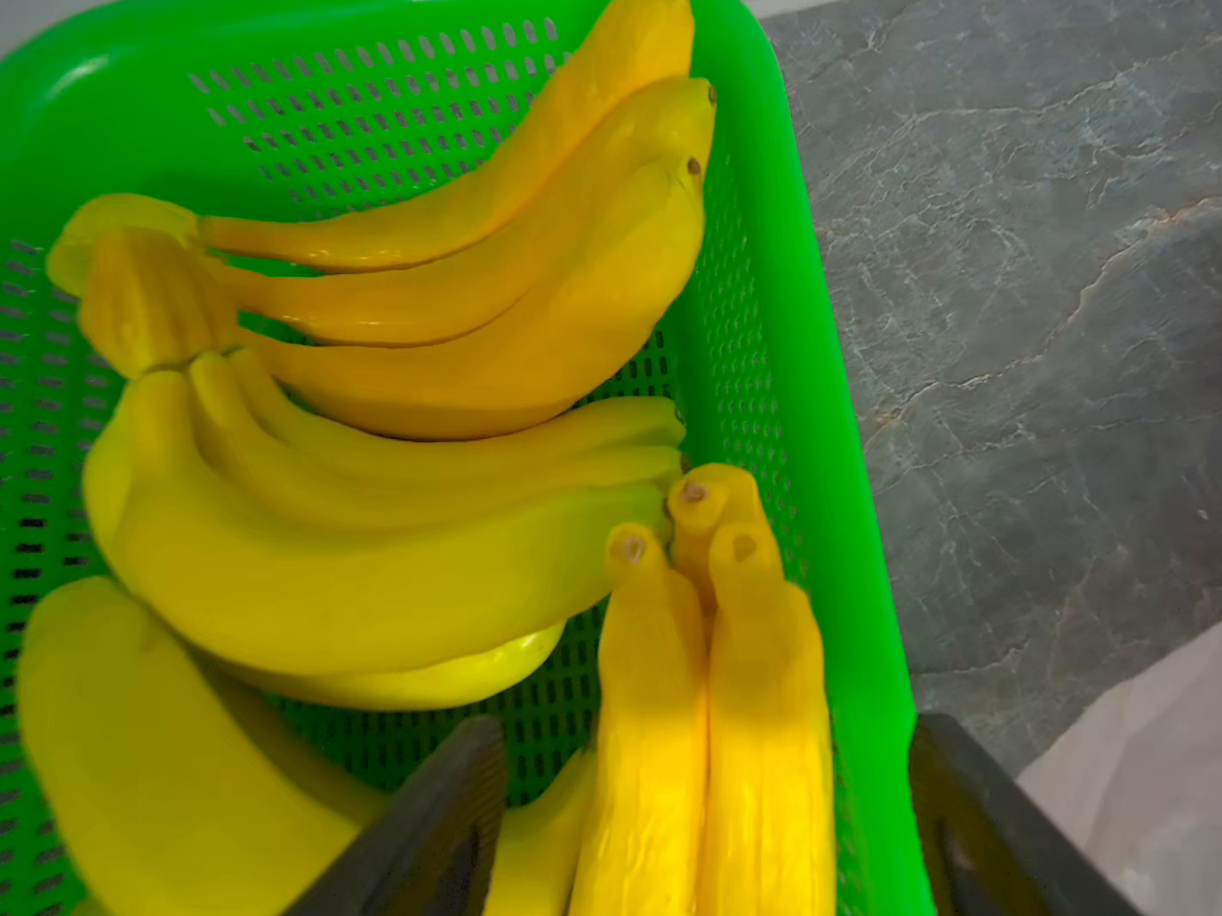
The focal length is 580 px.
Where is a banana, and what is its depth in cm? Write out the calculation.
Position in the image: (288, 597)
Opposite edges: (128, 499), (585, 608)
Apparent span = √((585 - 128)² + (608 - 499)²) = 470 px
Actual span ≈ 12.8 cm
Distance = focal length · actual span / apparent span = 580 · 12.8 / 470 = 15.8 cm
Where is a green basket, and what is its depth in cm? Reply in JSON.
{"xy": [288, 97], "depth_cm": 20.7}
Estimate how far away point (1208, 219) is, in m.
0.270
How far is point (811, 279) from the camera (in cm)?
16.1
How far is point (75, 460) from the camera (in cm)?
18.9
